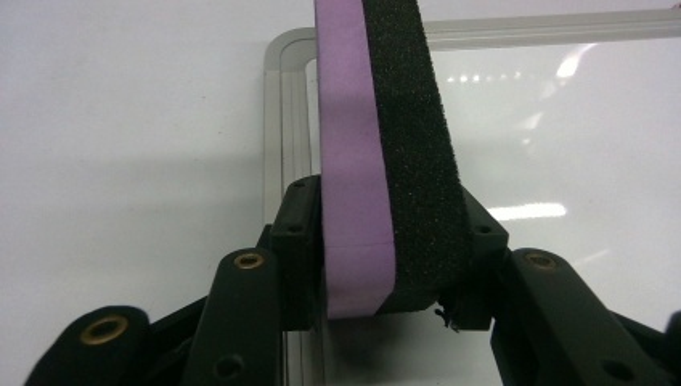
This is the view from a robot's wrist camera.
As seen in the photo, which lies farther from the camera: point (664,232) or the eraser seen at (378,161)?
point (664,232)
In three-dimensional space, how far apart are point (251,86) and the eraser seen at (378,161)? [millimeters] Just the number.
114
Judging from the image, how far is point (664,232) from point (350,182)? [millimeters] Just the number.
125
At what distance from the camera does point (330,123) appear? [millimeters] Just the number.
68
how far away is point (283,275) from the camera in this shot
[millimeters] Just the number.
72
Estimate the camera's range to point (4,132). [millimeters] Just the number.
147
